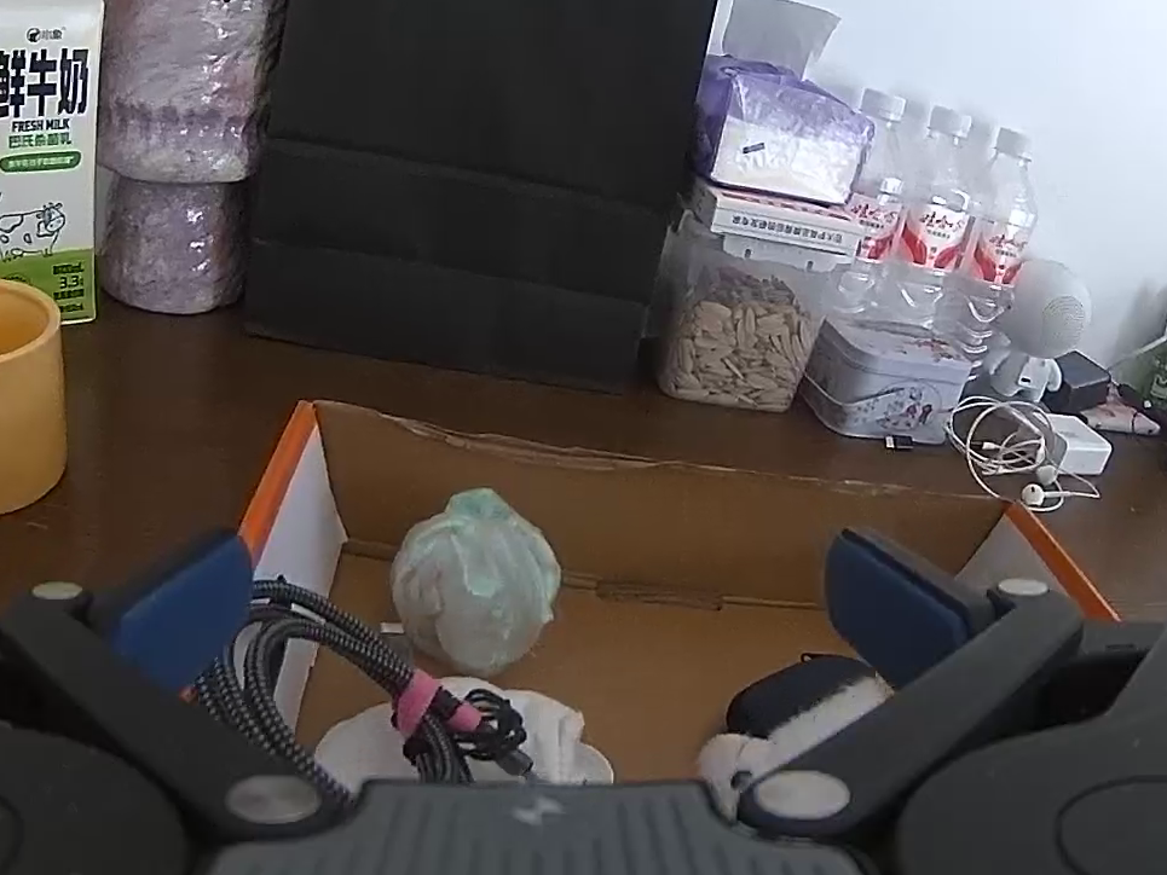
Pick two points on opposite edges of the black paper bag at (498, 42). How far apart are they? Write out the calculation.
Physical span ≈ 24.7 cm
Endpoints: (291, 2), (697, 81)
Span in pixels = √((697 − 291)² + (81 − 2)²) = 414 px
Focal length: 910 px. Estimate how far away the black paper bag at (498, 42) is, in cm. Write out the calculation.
Depth = focal length × physical span ÷ span in pixels = 910 × 24.7 ÷ 414 = 54.3 cm
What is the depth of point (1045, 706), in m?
0.079
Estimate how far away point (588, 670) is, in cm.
33.8
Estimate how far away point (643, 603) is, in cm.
38.3
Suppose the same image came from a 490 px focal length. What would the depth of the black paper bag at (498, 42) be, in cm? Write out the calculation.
Depth = focal length × physical span ÷ span in pixels = 490 × 24.7 ÷ 414 = 29.2 cm
